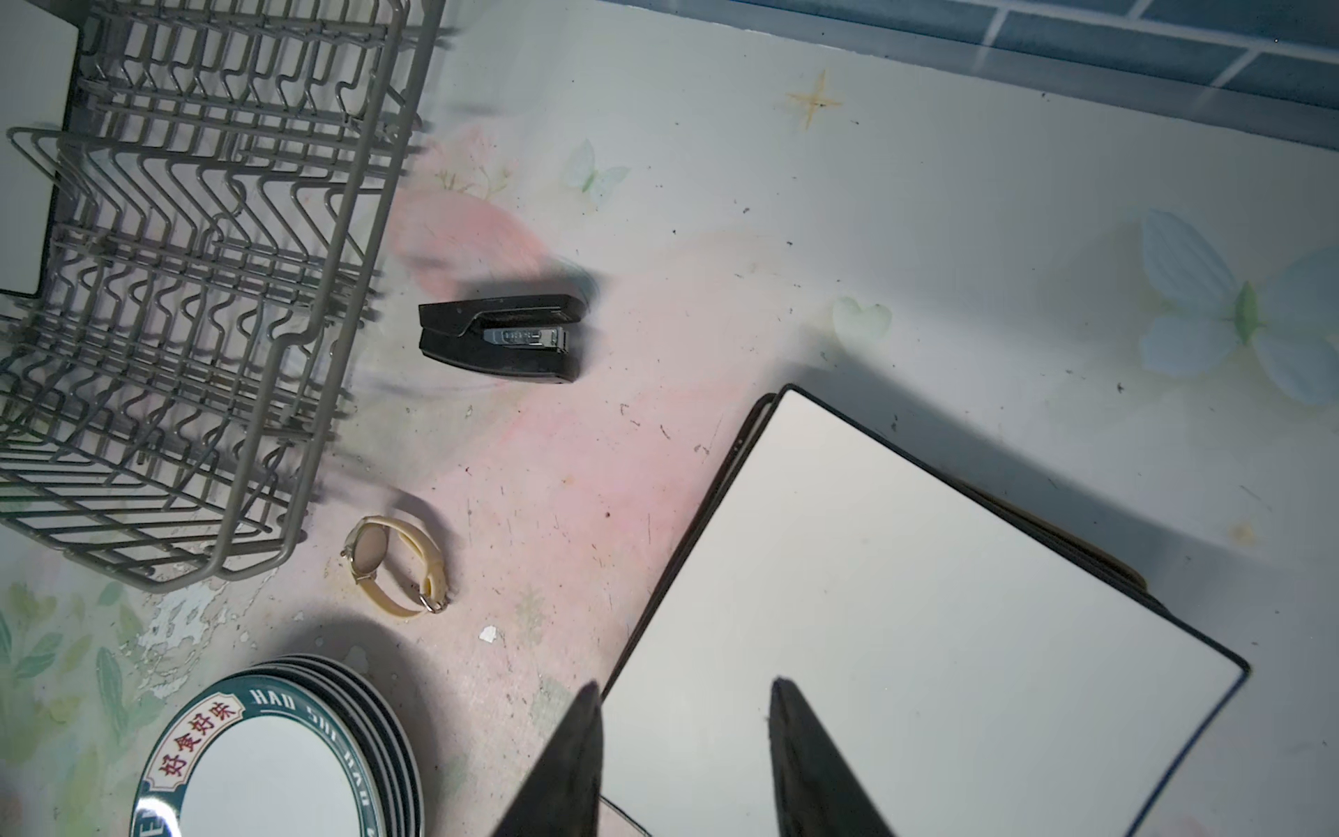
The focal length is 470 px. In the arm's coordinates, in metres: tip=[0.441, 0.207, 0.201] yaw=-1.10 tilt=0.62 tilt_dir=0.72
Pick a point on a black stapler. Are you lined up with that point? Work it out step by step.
Black stapler: at (501, 340)
Going straight down, the gripper lands at: (730, 581)
Error right in the image ~ -0.141 m
Error up in the image ~ 0.130 m
Image right, in the arm's axes = (cos(yaw), sin(yaw)) = (cos(-1.10), sin(-1.10)) = (0.454, -0.891)
Image up, in the arm's axes = (-sin(yaw), cos(yaw)) = (0.891, 0.454)
Move = error right * image right + error up * image up = -0.141 * (0.454, -0.891) + 0.130 * (0.891, 0.454) = (0.052, 0.185) m
New position = tip + move = (0.441, 0.207) + (0.052, 0.185) = (0.493, 0.392) m
Distance to move = sqrt(0.052**2 + 0.185**2) = 0.192 m
Lined up (within 0.02 m)? 0.192 >= 0.02, so no
